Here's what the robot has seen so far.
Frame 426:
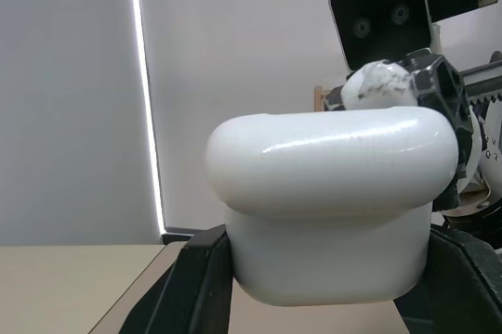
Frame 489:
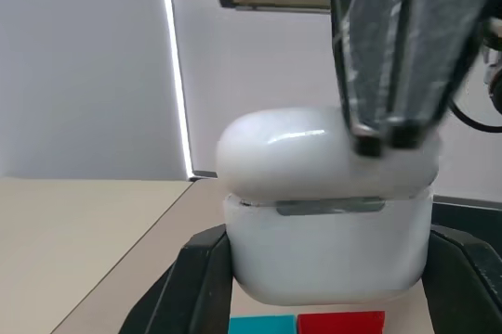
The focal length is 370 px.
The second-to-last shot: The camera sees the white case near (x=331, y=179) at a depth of 72 mm.
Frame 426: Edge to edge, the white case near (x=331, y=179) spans 46 mm.
